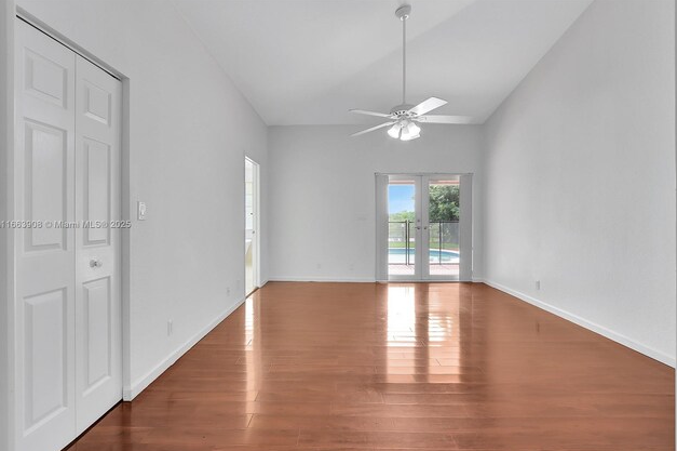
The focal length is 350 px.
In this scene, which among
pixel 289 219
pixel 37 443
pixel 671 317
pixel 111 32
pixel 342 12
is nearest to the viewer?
pixel 37 443

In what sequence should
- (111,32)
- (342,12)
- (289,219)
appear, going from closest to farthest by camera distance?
(111,32) < (342,12) < (289,219)

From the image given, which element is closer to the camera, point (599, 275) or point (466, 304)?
point (599, 275)

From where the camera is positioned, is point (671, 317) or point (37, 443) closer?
point (37, 443)

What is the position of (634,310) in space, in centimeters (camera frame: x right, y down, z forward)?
(260, 75, 306)

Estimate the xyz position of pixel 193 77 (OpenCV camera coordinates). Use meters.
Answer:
(-1.34, -1.37, 3.22)

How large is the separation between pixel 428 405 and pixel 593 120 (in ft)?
11.1

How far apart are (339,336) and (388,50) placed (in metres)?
3.25

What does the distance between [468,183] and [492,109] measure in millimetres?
1344

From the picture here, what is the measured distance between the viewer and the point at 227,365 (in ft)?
8.91

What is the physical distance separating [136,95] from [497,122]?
5432 millimetres

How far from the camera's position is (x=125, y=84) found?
2.18 meters

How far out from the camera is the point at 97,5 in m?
1.91

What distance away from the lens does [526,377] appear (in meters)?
2.50

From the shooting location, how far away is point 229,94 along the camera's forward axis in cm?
428

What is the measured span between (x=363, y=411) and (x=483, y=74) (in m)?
4.57

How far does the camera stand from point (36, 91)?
1.54 meters

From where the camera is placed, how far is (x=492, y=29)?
12.6 ft

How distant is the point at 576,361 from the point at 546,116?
10.2 feet

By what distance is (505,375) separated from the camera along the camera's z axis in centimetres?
254

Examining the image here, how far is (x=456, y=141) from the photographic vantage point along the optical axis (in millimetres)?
6501

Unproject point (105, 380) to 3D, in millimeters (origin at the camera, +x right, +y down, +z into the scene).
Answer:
(-1350, 893, 2009)

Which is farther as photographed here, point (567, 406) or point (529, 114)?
point (529, 114)
